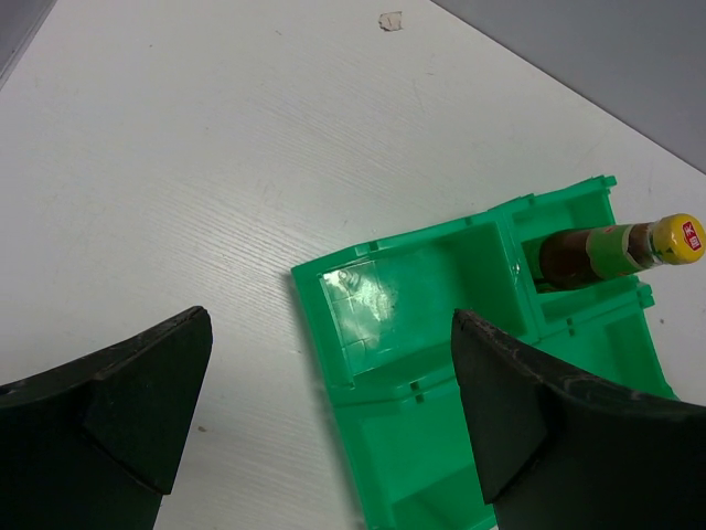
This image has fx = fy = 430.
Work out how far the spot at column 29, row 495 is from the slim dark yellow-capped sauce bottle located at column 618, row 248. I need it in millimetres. 341
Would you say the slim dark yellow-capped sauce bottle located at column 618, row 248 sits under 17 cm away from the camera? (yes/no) No.
